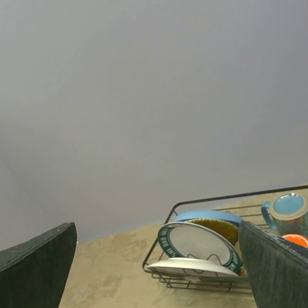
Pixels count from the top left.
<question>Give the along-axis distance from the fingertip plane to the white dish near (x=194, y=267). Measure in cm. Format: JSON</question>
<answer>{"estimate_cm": 17.4}</answer>
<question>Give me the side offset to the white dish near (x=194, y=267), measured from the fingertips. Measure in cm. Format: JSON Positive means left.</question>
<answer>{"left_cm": -7.2}</answer>
